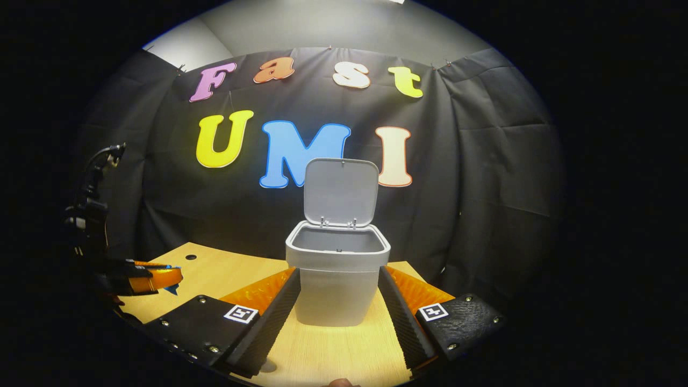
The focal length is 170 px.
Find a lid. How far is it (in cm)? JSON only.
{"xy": [340, 186], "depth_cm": 44.2}
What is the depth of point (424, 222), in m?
0.73
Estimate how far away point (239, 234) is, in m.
0.64
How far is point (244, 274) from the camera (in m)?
0.49
